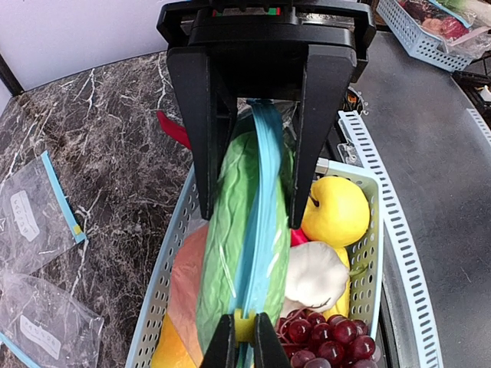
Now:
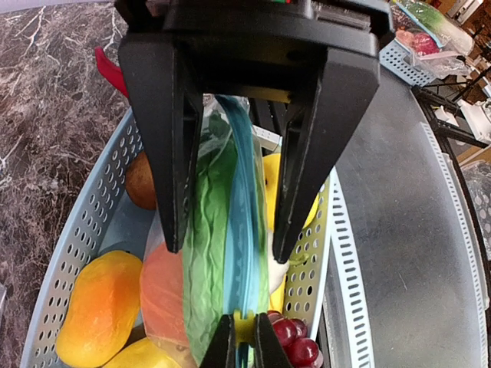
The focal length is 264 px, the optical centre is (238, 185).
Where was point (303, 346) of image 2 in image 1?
[362, 343]
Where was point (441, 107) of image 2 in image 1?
[485, 87]
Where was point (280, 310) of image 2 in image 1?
[345, 314]
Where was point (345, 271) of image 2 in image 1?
[407, 271]
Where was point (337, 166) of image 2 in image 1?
[388, 171]
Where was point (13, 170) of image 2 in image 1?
[98, 220]
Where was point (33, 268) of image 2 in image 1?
[127, 300]
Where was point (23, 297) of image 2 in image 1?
[119, 324]
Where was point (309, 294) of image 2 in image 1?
[369, 296]
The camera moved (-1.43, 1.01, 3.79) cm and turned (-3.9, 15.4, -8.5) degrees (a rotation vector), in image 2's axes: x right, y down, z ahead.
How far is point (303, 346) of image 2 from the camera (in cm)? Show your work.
Same point in image 1: (362, 343)
Lens distortion: too large to triangulate
Estimated depth ~ 14.5 cm
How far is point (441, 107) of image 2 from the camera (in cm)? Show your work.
Same point in image 1: (485, 87)
Lens distortion: too large to triangulate
Estimated depth ~ 57.4 cm
